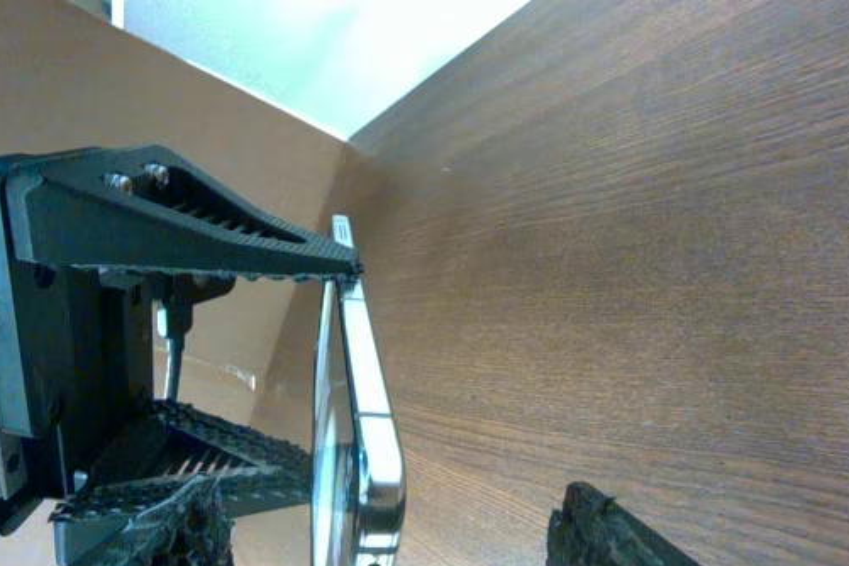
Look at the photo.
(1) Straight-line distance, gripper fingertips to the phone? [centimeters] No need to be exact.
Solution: 2 centimeters
